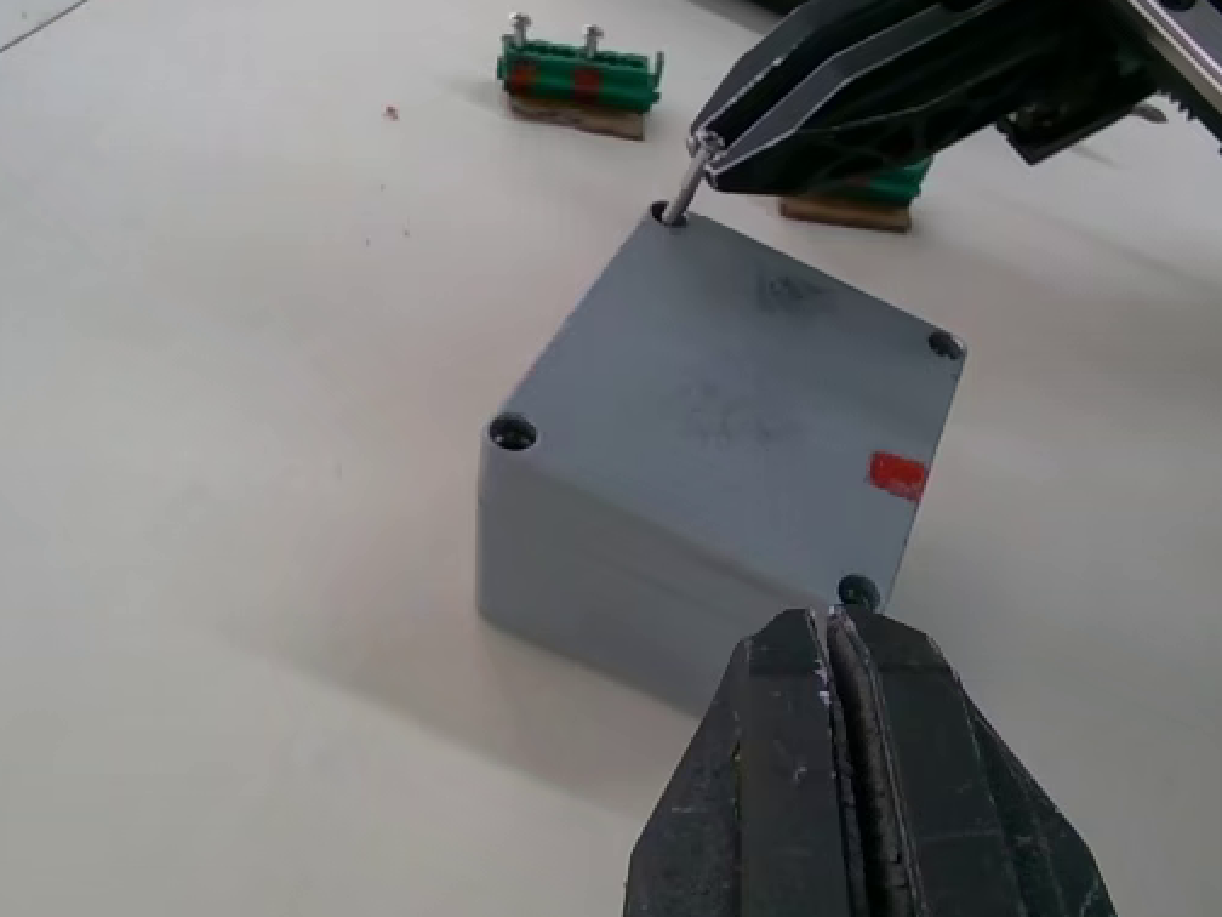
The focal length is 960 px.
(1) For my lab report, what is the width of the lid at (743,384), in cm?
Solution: 6.6 cm
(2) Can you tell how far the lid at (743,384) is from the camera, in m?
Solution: 0.165 m
